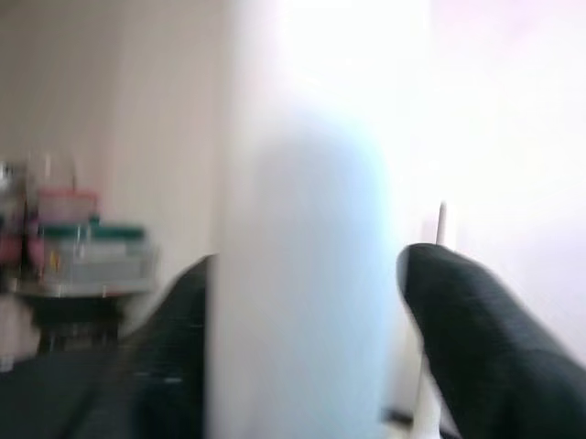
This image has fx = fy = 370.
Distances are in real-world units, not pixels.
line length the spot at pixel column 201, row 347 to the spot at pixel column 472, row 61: 843 mm
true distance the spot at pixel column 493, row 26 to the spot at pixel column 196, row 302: 889 mm
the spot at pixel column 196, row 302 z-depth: 64 mm
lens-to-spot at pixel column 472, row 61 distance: 741 mm
